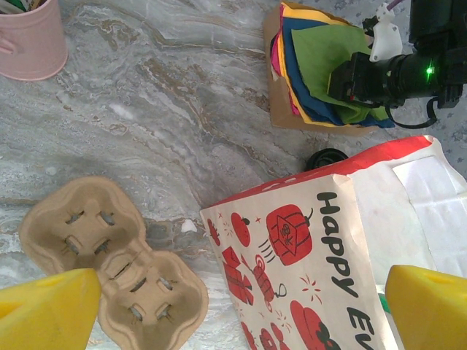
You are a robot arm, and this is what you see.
Along the approach direction, how far is the red-printed paper bag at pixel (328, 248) past the fingertips in inches? Answer in JSON.
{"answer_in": 3.2}

The pink tub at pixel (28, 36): nearer than 7 inches to the end effector's fingertips? Answer in JSON.
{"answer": false}

The pulp cup carrier is to the right of the end effector, true? Answer in JSON.
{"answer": false}

How far must the end effector move forward until its tips are level with the pulp cup carrier in inches? Answer in JSON.
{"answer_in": 6.2}

Does the end effector need a leftward or rightward shift to align with the red-printed paper bag? Answer in JSON.
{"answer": "right"}

